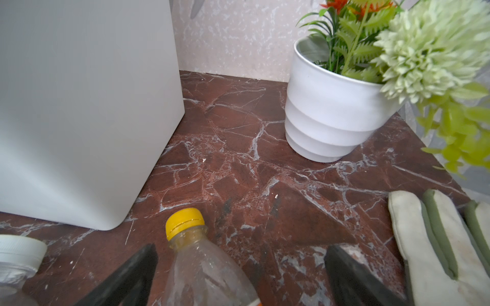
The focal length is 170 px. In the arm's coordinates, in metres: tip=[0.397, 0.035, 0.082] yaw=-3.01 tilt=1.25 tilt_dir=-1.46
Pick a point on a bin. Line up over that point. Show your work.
Bin: at (80, 106)
Where the gripper would land: (231, 282)
Gap right in the picture ≈ -0.103 m
Gap up in the picture ≈ 0.069 m
Picture right, in the arm's axes = (cos(yaw), sin(yaw)) = (cos(-3.01), sin(-3.01)) = (-0.991, -0.131)
Picture up, in the arm's axes = (-sin(yaw), cos(yaw)) = (0.131, -0.991)
Move = gap right × picture right + gap up × picture up = -0.103 × (-0.991, -0.131) + 0.069 × (0.131, -0.991) = (0.111, -0.055) m
New position = tip + move = (0.397, 0.035) + (0.111, -0.055) = (0.508, -0.020) m
Distance to move = √(0.111² + (-0.055)²) = 0.124 m
Already lined up (within 0.02 m)? 0.124 ≥ 0.02, so no
